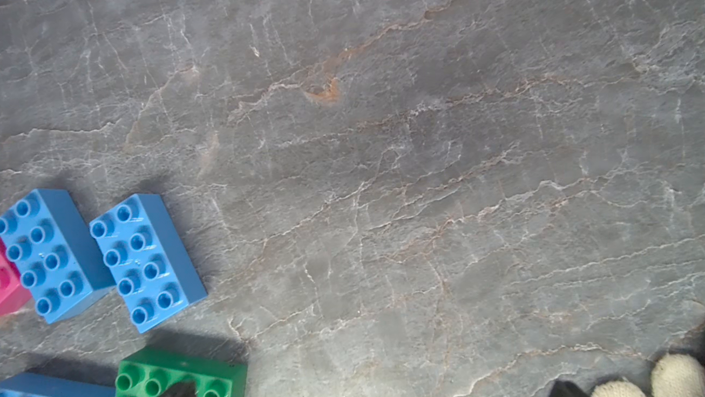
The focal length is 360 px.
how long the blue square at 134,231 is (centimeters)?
6.3
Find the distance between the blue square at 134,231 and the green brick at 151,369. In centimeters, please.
6.9
